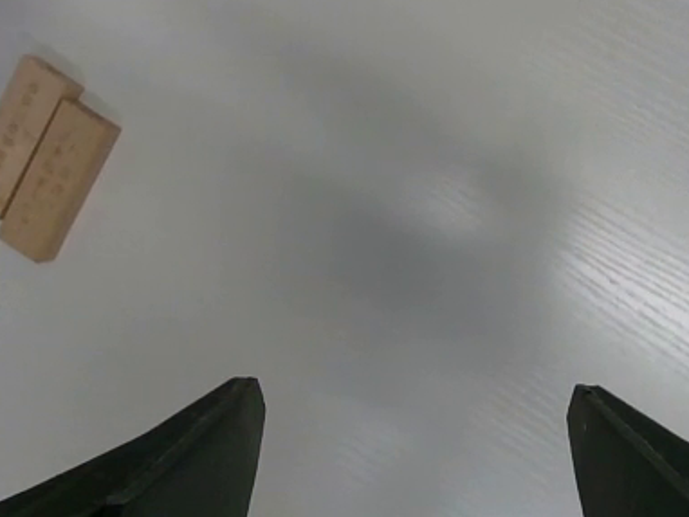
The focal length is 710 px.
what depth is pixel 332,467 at 13.4 inches
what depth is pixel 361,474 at 13.3 inches
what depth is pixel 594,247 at 12.0 inches
